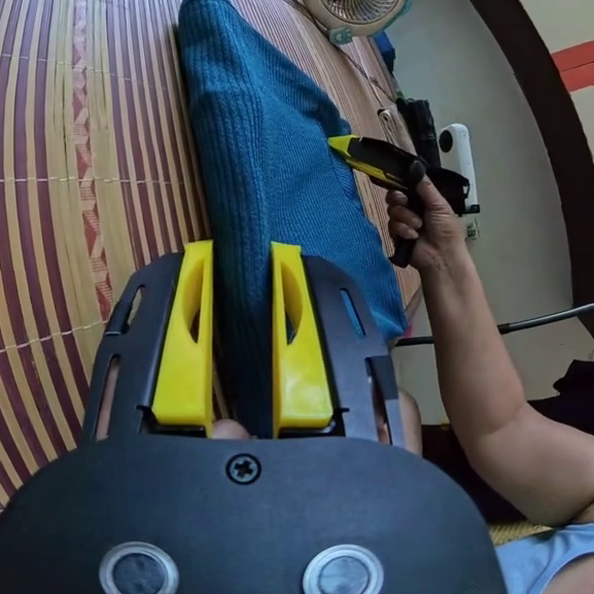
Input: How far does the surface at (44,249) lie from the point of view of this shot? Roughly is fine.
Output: 12 cm
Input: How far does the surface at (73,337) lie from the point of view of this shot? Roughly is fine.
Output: 14 cm
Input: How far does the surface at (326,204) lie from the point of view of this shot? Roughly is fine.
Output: 36 cm
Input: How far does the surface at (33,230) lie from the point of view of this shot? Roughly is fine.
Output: 12 cm
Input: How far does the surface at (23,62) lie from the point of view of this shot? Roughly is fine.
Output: 9 cm
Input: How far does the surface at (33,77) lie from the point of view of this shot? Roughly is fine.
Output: 10 cm
